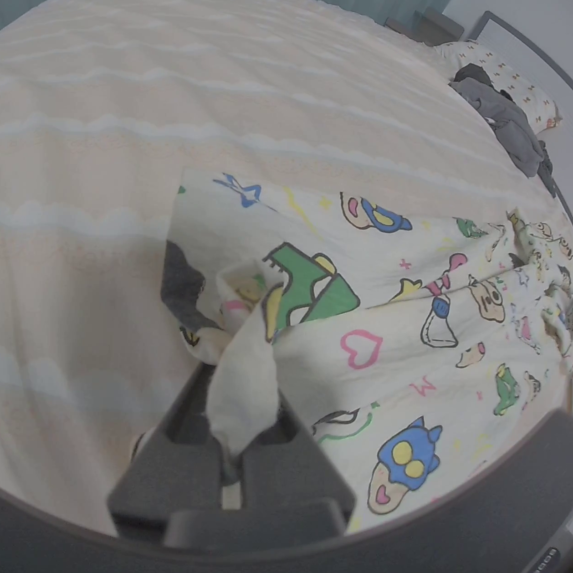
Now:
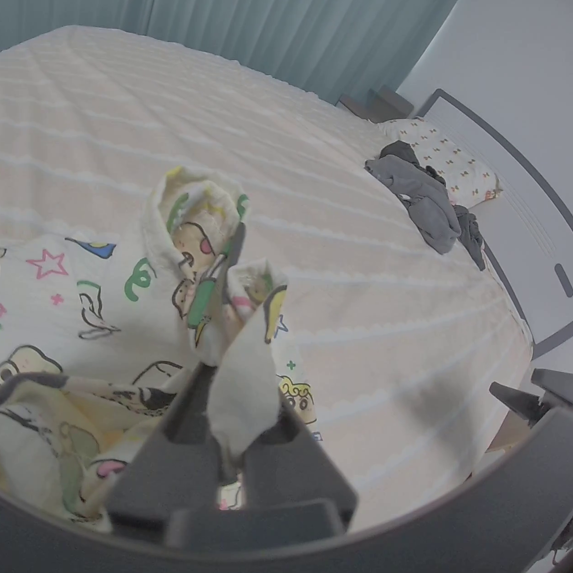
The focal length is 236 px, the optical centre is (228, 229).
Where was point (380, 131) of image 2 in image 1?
[439, 54]
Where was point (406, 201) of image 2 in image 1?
[491, 125]
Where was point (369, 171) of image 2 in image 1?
[459, 94]
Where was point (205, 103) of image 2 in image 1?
[299, 23]
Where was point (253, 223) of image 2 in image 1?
[421, 137]
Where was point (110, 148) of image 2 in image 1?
[254, 59]
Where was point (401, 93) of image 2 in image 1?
[448, 14]
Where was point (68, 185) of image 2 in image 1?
[240, 94]
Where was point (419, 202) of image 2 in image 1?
[505, 126]
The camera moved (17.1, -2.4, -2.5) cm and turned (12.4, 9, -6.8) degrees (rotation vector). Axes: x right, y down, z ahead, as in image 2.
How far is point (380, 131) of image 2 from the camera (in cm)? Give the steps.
Match in image 1: (439, 54)
Lens distortion: too large to triangulate
Depth by eye: about 109.5 cm
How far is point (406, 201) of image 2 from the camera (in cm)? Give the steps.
Match in image 1: (491, 125)
Lens distortion: too large to triangulate
Depth by eye: about 57.0 cm
